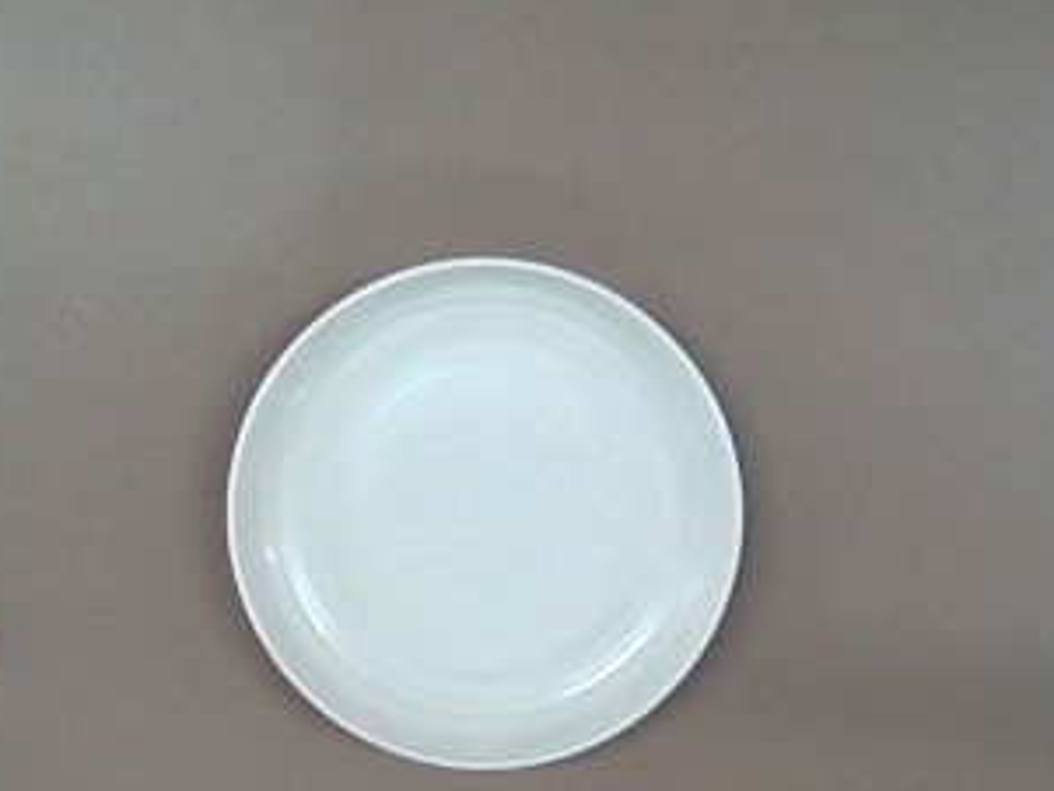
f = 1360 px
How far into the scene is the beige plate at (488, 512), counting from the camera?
Looking through the camera, the beige plate at (488, 512) is about 54.2cm away.
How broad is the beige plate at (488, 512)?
The beige plate at (488, 512) is roughly 20.0cm across.
